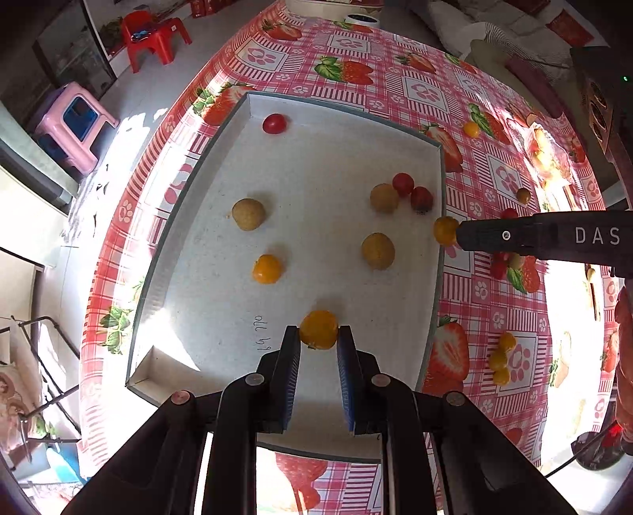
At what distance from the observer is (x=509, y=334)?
185 mm

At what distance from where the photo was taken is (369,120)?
20.2 centimetres

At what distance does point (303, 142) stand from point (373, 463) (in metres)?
0.282

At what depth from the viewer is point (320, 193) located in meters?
0.205

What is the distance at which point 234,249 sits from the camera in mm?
186

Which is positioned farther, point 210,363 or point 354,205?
point 354,205

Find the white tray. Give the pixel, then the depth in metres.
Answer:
(237, 130), 0.207 metres

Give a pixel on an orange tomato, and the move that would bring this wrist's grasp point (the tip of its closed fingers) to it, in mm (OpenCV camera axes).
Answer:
[445, 229], offset (86, -62, 19)

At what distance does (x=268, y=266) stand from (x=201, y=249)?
0.210 ft

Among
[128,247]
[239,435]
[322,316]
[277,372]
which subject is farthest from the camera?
[128,247]

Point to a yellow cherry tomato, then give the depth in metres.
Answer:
(319, 329), 0.117 metres

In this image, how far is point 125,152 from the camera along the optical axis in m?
0.794

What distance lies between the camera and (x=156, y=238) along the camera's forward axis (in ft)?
0.573

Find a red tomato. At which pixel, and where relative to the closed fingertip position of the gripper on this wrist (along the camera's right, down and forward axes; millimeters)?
[275, 124], offset (-42, -176, 73)

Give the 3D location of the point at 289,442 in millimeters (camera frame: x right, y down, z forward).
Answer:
(-20, 119, 138)

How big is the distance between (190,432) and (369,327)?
0.498 feet

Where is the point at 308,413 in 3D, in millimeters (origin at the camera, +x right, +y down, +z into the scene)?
(-8, 108, 163)

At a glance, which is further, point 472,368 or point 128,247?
point 472,368

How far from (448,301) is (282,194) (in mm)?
175

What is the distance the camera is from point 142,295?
0.139m

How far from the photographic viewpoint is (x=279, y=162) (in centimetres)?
20.9
